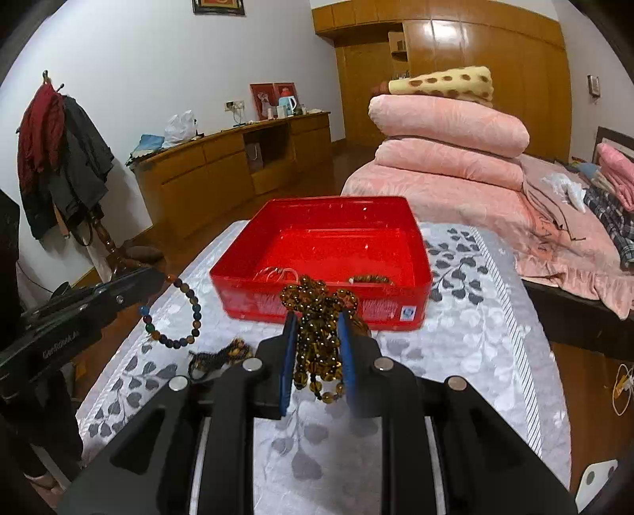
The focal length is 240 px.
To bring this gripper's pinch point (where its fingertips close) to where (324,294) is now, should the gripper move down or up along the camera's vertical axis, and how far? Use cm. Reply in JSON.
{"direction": "up", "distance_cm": 1.9}

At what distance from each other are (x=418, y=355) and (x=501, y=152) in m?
0.867

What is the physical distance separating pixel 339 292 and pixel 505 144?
918mm

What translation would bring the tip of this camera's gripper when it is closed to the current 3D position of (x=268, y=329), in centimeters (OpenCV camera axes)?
(-6.0, 4.5, 14.8)

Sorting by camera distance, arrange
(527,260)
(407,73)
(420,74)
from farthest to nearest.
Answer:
(407,73), (420,74), (527,260)

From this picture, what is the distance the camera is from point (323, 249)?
405 mm

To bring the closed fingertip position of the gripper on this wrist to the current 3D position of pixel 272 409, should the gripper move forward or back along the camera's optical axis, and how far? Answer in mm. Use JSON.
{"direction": "back", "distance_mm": 66}

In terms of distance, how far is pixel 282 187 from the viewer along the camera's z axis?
7.037ft

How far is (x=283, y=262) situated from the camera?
0.389m

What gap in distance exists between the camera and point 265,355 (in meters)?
0.084

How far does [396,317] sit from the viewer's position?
23.9 centimetres

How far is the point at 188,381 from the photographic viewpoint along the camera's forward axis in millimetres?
65

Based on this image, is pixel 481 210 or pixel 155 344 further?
pixel 481 210

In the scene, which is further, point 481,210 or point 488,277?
point 481,210

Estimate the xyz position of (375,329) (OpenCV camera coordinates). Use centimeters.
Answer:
(6.3, 7.5, 25.4)

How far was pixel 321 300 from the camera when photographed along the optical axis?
12.3 centimetres

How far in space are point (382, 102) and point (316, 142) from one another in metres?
1.839

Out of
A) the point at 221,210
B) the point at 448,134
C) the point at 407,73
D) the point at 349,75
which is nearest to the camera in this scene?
the point at 448,134

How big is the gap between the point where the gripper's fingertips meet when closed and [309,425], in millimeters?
119

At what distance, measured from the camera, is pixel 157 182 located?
1230 millimetres

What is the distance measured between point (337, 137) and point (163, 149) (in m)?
2.985

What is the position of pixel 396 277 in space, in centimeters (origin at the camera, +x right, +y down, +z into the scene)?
(10.8, 2.4, 32.6)

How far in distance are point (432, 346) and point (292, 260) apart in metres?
0.246

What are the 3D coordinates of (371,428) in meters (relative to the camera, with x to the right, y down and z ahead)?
(0.046, 0.144, 0.168)

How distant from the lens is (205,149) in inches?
56.16

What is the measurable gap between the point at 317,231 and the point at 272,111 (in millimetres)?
2114

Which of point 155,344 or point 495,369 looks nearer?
point 495,369
